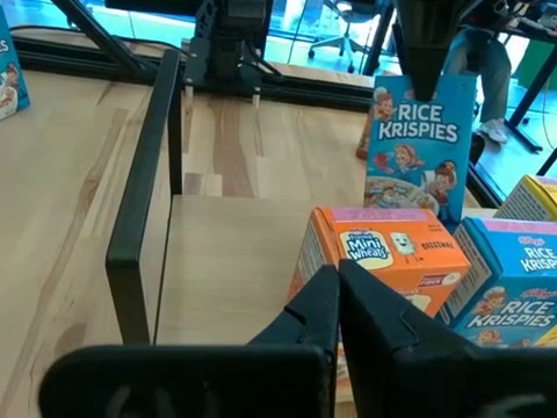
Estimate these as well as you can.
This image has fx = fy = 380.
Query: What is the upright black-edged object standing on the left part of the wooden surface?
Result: It is a thin upright panel or divider with a black edge.
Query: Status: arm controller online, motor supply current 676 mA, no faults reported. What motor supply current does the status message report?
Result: The motor supply current is 676 mA.
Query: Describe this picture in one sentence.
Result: Small cereal boxes sit on a wooden tabletop beside a black-edged divider, with black gripper parts in the foreground and an office chair and a person's legs in the background.
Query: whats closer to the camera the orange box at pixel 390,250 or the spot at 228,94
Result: The orange box at pixel 390,250
